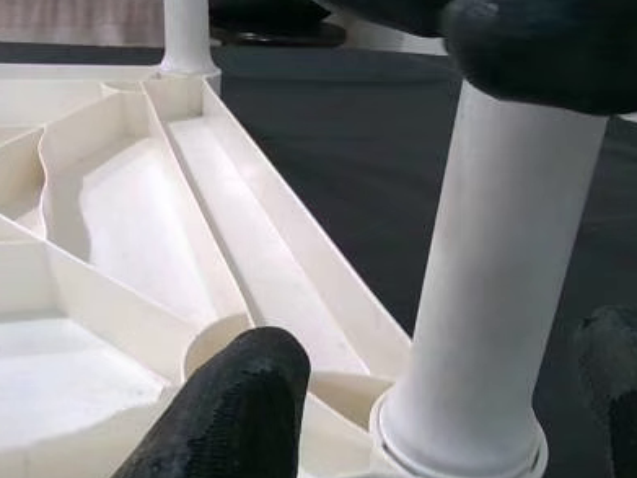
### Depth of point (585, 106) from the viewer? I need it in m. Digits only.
0.098

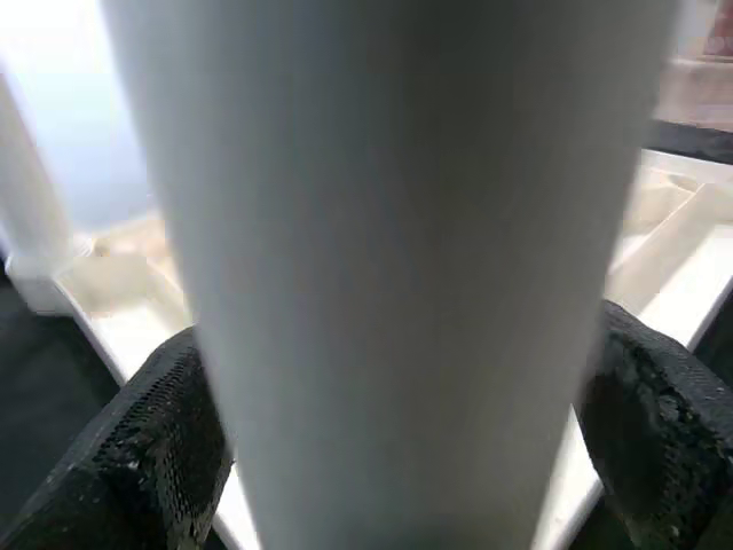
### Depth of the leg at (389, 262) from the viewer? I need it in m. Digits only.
0.050

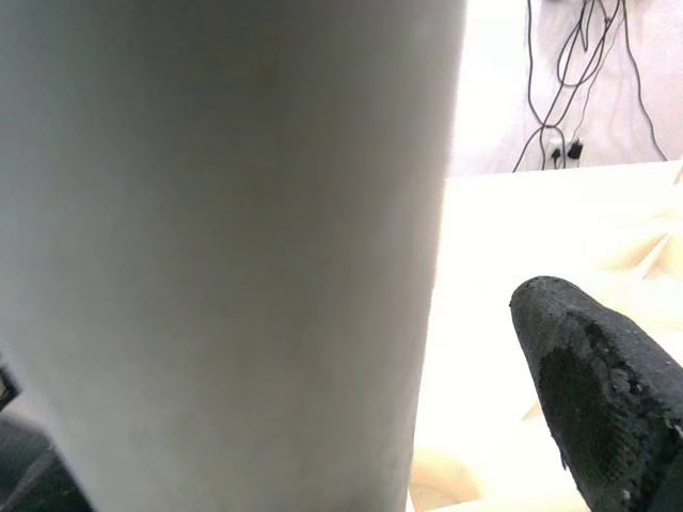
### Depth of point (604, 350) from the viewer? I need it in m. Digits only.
0.068

